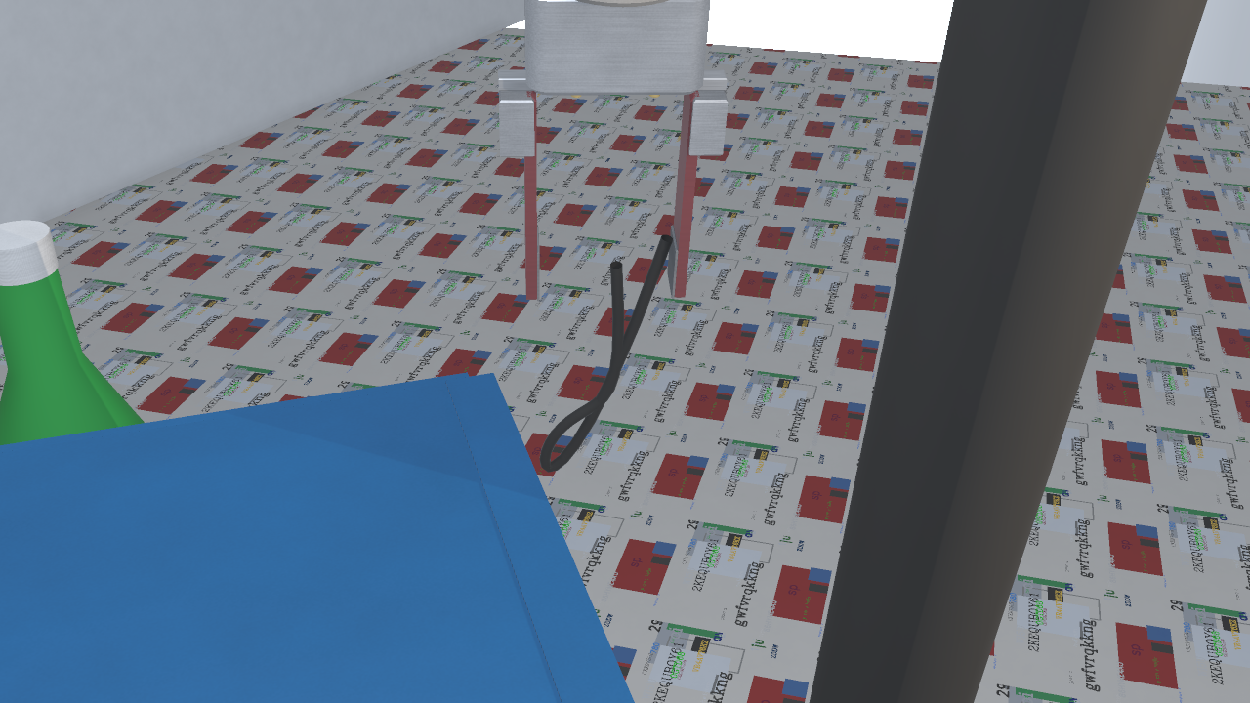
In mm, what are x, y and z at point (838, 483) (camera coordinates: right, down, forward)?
(410, 254, 2481)

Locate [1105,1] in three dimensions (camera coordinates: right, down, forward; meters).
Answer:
(0.083, -0.061, 0.223)

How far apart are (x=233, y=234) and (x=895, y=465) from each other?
131.97 inches

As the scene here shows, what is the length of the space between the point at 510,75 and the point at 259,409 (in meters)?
0.226

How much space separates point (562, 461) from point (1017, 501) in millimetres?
439

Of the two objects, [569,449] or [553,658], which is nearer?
[553,658]

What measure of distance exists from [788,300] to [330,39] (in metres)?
2.010

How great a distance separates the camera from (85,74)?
138.19 inches

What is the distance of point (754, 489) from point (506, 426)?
210.8 centimetres

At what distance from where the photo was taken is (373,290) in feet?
10.407

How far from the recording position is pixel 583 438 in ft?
2.331

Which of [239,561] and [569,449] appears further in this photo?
[569,449]

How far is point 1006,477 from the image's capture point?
0.293 m

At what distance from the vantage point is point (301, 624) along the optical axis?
12.42 inches

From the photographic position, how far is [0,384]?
2.796 metres

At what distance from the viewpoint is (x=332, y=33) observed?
4.281 meters

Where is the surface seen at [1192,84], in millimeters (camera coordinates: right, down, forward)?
(1981, -932, 4504)

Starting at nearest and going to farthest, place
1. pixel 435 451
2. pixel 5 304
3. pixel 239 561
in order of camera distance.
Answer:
pixel 239 561 → pixel 435 451 → pixel 5 304

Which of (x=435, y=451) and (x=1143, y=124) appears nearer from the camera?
(x=1143, y=124)

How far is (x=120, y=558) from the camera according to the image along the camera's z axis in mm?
337

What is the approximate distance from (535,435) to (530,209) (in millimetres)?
2041

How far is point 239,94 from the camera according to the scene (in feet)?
13.132

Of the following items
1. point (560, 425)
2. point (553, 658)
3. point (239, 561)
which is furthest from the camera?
point (560, 425)
